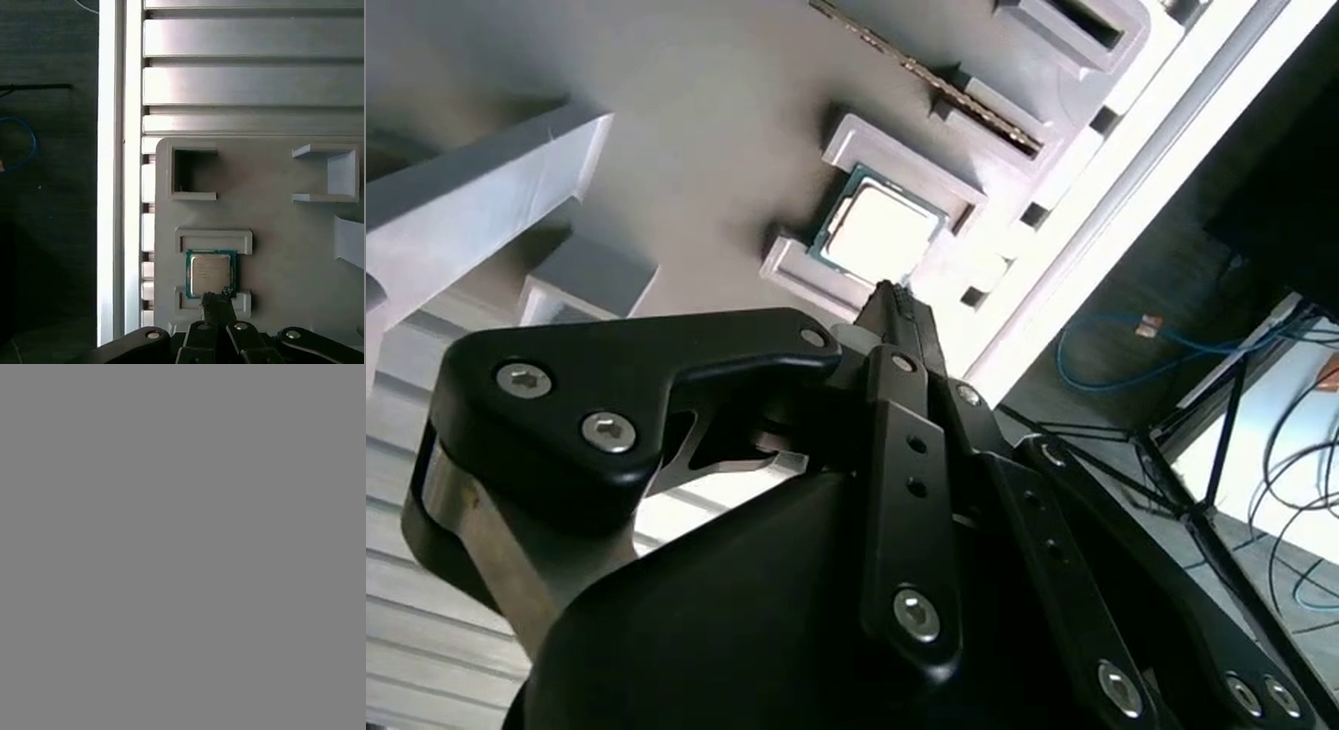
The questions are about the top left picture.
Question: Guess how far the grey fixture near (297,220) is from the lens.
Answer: Close to 23.1 cm.

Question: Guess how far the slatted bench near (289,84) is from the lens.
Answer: Close to 24.0 cm.

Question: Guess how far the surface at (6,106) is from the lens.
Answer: Close to 117.9 cm.

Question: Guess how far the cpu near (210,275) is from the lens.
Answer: Close to 22.2 cm.

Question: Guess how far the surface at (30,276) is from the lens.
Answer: Close to 114.9 cm.

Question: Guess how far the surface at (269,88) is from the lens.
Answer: Close to 24.2 cm.

